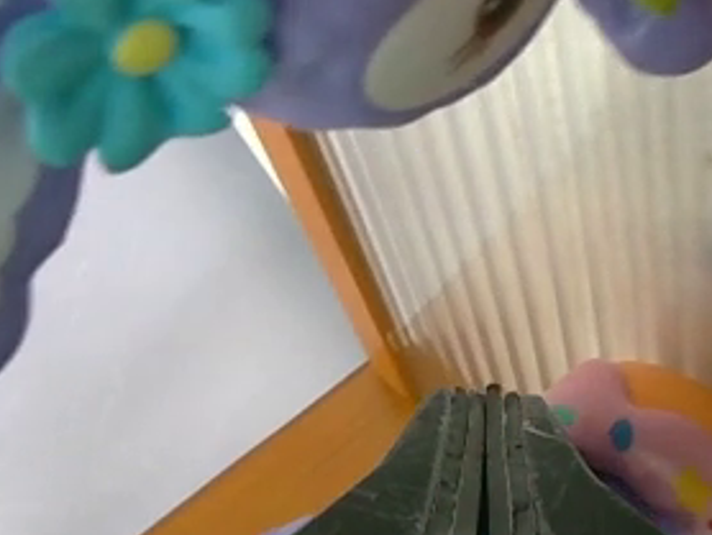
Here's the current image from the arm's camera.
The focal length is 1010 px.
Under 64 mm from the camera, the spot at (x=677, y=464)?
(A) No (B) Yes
A

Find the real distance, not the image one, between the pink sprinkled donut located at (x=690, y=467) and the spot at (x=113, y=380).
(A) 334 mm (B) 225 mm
A

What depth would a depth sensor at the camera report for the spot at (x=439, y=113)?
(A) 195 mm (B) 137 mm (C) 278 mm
A

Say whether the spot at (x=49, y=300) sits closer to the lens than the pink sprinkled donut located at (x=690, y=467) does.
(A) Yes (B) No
B

